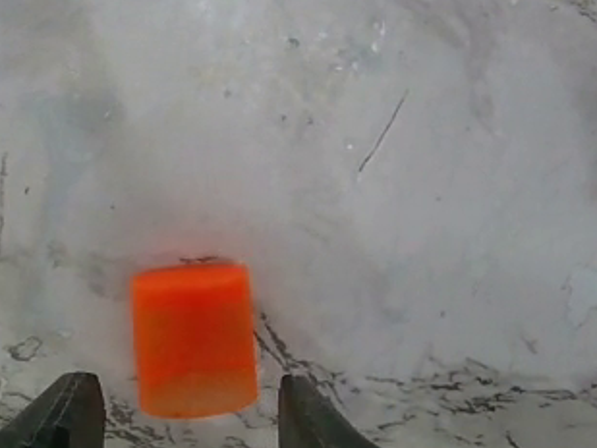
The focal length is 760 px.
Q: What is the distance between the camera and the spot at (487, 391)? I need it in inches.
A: About 7.7in from the camera.
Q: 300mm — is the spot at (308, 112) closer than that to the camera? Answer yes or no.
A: yes
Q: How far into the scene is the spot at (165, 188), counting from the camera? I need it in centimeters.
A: Somewhere near 16.4cm.
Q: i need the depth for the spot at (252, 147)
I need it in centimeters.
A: The depth is 16.6cm.
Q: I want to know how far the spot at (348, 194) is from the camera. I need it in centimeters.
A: I'd say 17.4cm.
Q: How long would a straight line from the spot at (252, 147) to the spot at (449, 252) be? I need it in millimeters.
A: Estimated: 54mm.
